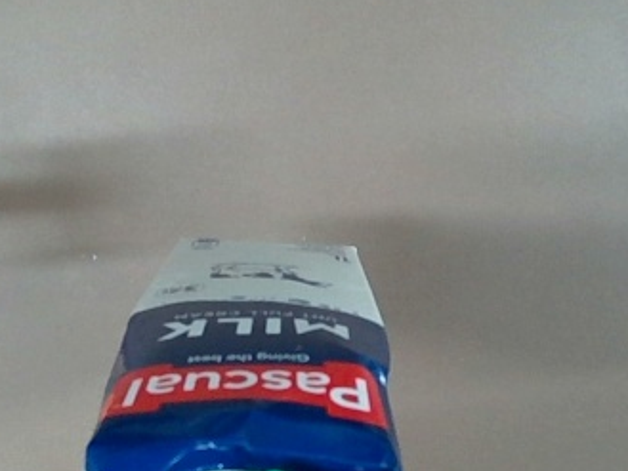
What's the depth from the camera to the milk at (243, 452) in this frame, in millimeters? Depth: 125mm.
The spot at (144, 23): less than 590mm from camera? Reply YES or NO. YES
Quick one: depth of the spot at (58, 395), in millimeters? 493mm or so.
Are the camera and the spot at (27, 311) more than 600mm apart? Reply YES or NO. NO
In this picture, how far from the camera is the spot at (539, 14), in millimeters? Its depth is about 475mm.
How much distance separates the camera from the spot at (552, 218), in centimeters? Depth: 48.9cm.
